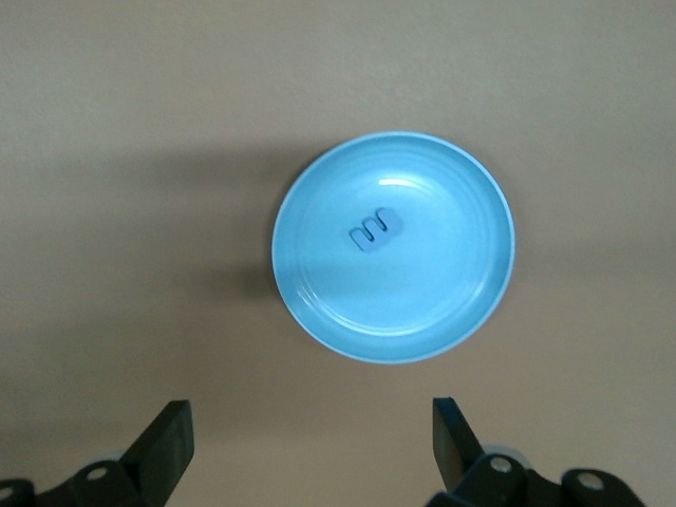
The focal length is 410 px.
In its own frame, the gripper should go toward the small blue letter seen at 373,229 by 40mm right and 60mm up.
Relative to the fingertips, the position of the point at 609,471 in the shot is lower.
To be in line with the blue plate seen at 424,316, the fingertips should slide 87mm right.
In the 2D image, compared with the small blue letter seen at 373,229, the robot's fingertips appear lower.
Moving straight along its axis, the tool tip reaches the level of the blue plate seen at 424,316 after 199mm.
